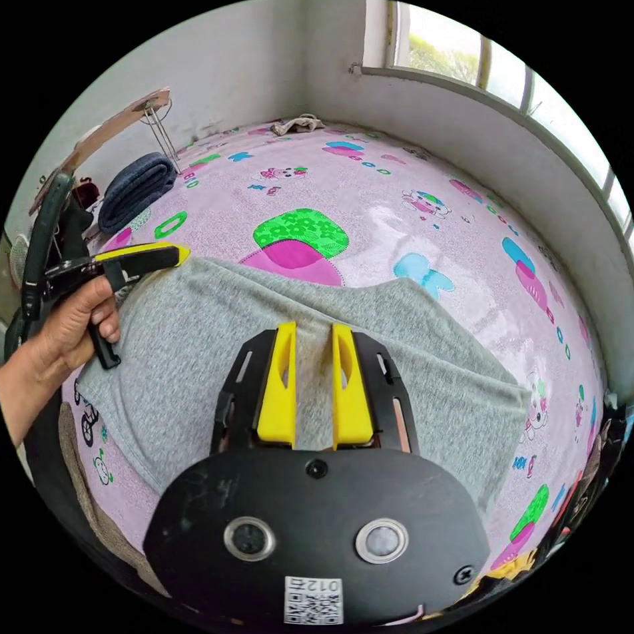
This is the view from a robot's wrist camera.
the spot at x=427, y=423 camera depth: 20 cm.
depth at the spot at x=218, y=262: 32 cm.
distance from camera to the spot at x=275, y=244: 37 cm.
depth margin the spot at x=418, y=226 over the spot at x=302, y=250: 6 cm.
the spot at x=187, y=176 depth value: 63 cm.
the spot at x=423, y=233 observed depth: 41 cm.
measured distance the spot at x=275, y=244 to the spot at x=423, y=233: 37 cm.
